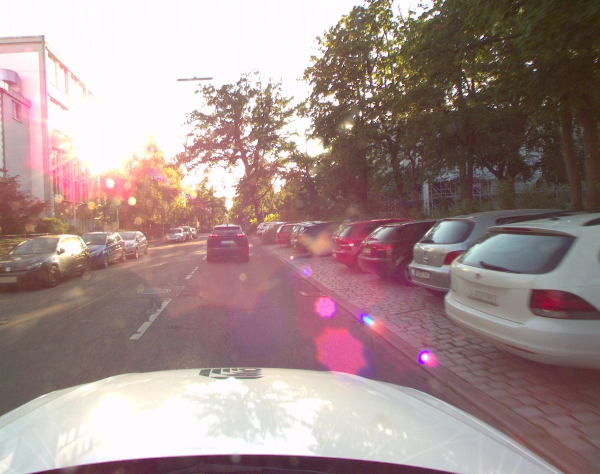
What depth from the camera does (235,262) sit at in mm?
15133

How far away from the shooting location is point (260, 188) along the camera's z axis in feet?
158

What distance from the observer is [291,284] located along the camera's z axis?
990 centimetres

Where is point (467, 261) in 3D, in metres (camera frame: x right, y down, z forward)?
(1.75, 0.26, 4.59)

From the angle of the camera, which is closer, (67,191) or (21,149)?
(21,149)

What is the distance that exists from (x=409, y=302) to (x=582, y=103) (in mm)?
6770

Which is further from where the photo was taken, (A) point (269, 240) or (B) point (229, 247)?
(A) point (269, 240)

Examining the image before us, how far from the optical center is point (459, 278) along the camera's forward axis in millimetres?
4671

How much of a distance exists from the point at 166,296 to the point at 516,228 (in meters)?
6.07

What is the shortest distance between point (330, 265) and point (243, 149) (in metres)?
34.8

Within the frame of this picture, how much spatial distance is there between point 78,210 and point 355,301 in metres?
35.0

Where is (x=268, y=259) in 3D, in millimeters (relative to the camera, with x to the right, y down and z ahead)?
(-1454, 973, 16525)

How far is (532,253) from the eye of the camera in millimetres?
3876

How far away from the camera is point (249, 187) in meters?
45.9

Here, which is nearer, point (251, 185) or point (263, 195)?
point (251, 185)

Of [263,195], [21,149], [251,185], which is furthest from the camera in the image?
[263,195]

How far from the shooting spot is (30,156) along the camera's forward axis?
91.8 ft

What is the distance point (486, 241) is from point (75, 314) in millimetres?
6101

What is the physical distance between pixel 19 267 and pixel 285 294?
7.10 metres

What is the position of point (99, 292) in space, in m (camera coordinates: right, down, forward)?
(-4.76, 1.31, 8.36)

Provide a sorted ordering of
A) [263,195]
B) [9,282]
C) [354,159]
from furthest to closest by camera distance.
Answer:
[263,195] → [354,159] → [9,282]

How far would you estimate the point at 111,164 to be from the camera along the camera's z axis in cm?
3761

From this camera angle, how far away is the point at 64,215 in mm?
30947
